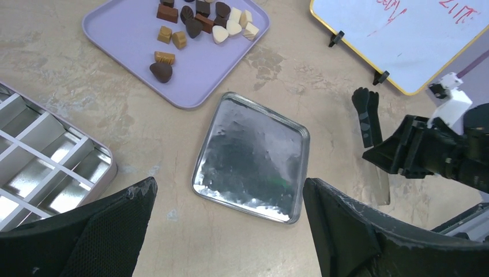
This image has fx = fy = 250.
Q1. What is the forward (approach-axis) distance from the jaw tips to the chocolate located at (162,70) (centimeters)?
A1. roughly 25.9 centimetres

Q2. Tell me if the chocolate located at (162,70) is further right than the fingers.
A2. no

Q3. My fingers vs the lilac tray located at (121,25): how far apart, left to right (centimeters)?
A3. 20.1 centimetres to the left

